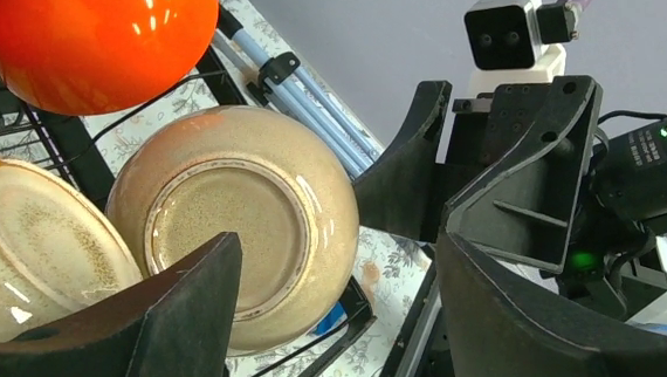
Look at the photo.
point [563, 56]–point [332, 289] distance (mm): 208
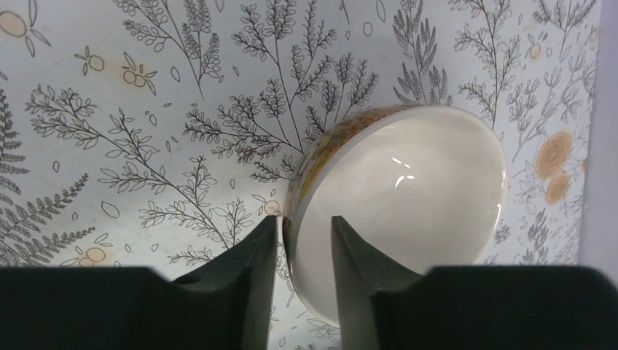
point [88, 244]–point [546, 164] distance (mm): 328
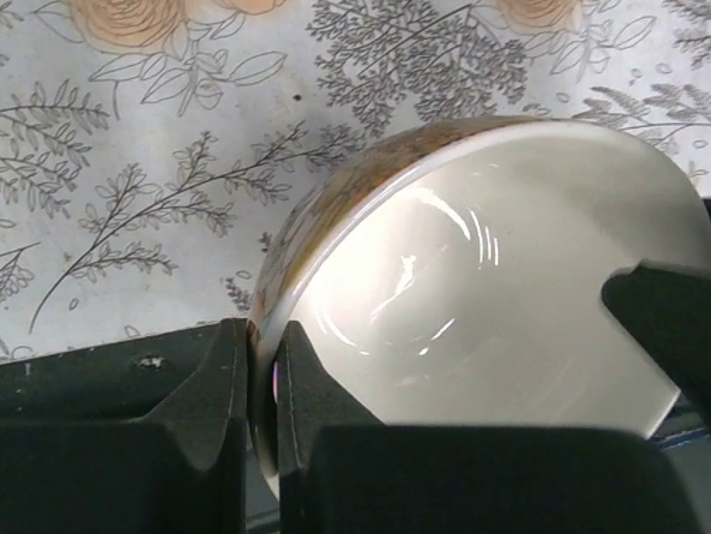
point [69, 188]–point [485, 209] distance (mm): 128
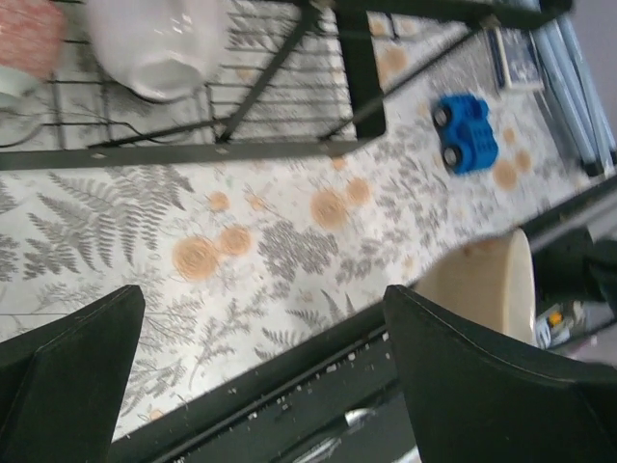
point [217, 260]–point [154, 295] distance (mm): 64
